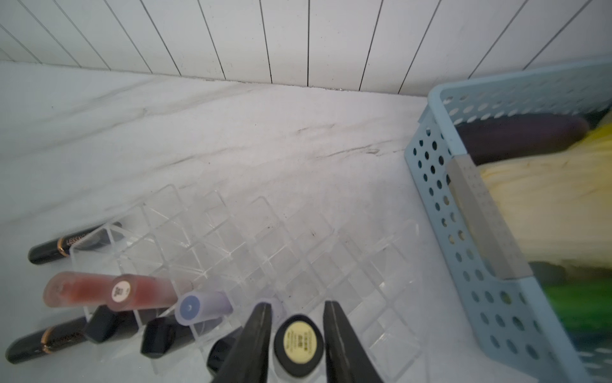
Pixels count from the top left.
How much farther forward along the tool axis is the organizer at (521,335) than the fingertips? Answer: 24 millimeters.
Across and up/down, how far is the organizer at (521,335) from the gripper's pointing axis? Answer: Move the gripper 146 millimeters right and 53 millimeters down.
